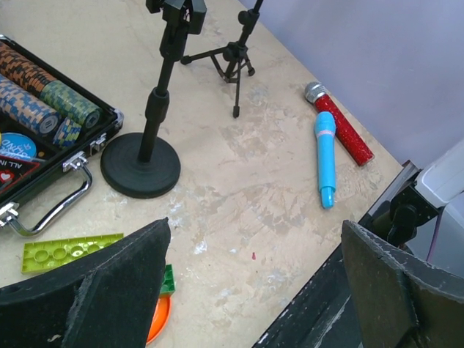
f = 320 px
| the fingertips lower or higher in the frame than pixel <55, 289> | Higher |
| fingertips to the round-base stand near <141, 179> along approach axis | 20.5cm |
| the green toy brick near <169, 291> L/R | Left |
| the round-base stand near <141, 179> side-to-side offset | 17.4cm to the left |
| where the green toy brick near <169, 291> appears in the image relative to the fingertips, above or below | Below |
